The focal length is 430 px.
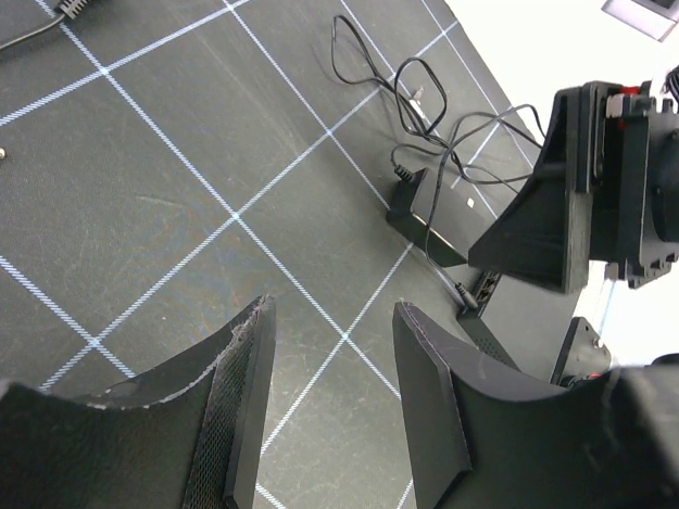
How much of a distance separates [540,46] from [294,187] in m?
0.361

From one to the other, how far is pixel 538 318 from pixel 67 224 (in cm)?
36.3

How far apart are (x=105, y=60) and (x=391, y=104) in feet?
0.710

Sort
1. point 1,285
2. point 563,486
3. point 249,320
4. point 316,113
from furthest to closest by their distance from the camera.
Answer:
point 316,113, point 1,285, point 249,320, point 563,486

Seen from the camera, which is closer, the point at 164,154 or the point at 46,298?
the point at 46,298

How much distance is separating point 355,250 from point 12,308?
201mm

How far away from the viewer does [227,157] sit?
0.886 feet

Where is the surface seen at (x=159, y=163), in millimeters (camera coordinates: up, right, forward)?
(53, -104, 246)

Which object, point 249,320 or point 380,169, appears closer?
point 249,320

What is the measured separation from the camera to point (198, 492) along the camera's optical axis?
0.231 ft

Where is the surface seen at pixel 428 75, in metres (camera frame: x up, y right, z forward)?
(0.169, 0.084, 0.400)

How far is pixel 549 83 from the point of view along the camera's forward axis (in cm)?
49.0

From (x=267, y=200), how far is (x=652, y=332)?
54.3cm

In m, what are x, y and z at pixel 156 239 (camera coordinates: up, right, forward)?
(0.008, -0.101, 0.237)

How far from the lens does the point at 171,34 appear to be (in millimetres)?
266

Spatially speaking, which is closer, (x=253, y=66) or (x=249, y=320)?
(x=249, y=320)

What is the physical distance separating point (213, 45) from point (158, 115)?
68mm

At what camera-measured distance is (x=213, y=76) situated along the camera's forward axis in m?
0.276

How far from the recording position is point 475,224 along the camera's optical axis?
1.126ft

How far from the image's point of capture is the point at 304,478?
0.256 m

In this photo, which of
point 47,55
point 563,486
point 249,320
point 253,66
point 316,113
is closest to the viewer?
point 563,486

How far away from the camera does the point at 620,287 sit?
521mm

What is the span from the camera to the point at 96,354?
0.687 ft
